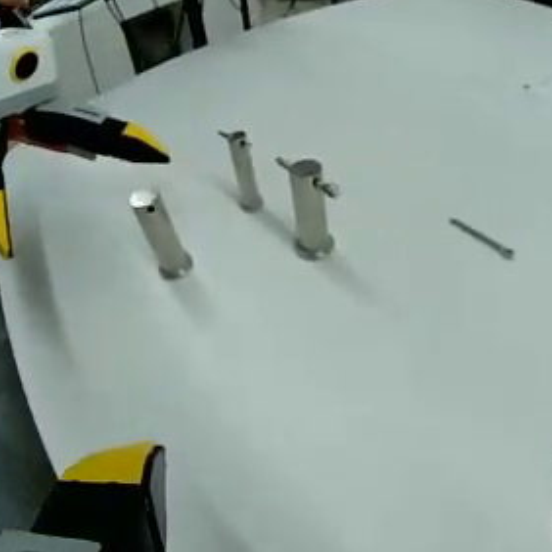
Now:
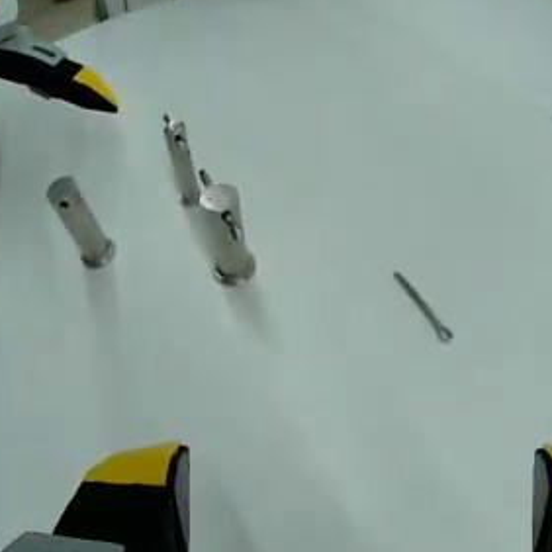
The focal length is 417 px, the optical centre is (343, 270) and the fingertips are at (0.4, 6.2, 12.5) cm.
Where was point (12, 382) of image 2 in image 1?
[111, 398]
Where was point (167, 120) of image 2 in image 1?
[224, 134]
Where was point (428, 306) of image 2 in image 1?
[487, 237]
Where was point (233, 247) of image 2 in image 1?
[318, 220]
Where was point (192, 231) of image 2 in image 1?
[264, 227]
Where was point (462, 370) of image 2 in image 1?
[532, 278]
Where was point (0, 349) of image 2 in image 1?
[89, 373]
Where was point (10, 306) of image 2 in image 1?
[87, 334]
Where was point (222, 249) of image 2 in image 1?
[305, 227]
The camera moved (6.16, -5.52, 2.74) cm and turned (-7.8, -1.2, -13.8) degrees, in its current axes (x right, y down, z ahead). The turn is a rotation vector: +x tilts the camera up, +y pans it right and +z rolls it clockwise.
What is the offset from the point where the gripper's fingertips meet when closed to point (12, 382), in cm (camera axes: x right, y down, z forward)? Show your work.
Same point in image 1: (111, 398)
Lens distortion: too large to triangulate
Estimated depth ~ 18.9 cm
Right of the camera ~ -20.3 cm
Down from the camera ~ 6.9 cm
Offset = (right, down, depth) - fingertips = (-20.3, 6.9, 18.9) - (0.4, 6.2, 12.5) = (-20.7, 0.7, 6.4) cm
Between the fingers? no
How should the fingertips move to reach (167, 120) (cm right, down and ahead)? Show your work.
Same point in image 1: (224, 134)
Lens distortion: too large to triangulate
Estimated depth ~ 23.3 cm
Right of the camera ~ -11.1 cm
Down from the camera ~ -9.4 cm
Offset = (right, down, depth) - fingertips = (-11.1, -9.4, 23.3) - (0.4, 6.2, 12.5) = (-11.5, -15.6, 10.8) cm
Between the fingers? no
